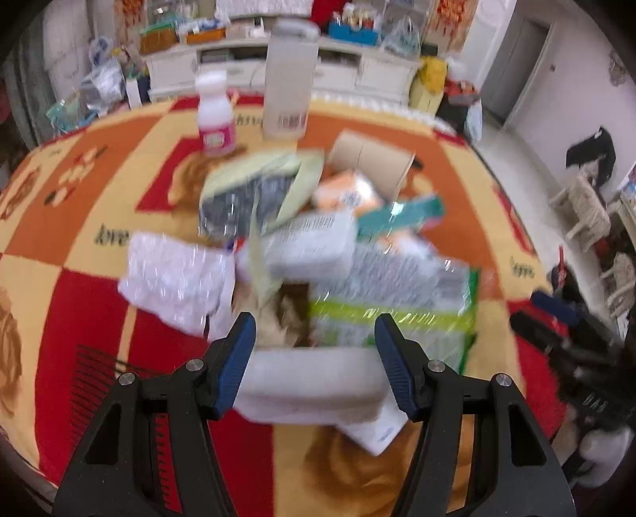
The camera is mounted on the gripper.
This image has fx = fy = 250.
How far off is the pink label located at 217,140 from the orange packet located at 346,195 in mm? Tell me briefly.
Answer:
~200 millimetres
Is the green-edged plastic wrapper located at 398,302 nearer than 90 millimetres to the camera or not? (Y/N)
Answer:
N
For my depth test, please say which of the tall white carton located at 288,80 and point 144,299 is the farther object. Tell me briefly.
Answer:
I'd go with the tall white carton located at 288,80.
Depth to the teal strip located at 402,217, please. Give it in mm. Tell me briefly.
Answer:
The camera is 183 millimetres from the teal strip located at 402,217.
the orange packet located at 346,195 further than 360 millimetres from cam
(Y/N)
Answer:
N
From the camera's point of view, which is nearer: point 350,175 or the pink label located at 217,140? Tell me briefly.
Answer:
That's point 350,175.
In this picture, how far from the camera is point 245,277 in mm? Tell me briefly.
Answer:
Approximately 167 millimetres.
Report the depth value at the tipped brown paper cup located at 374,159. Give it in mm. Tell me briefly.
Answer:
Its depth is about 239 millimetres.
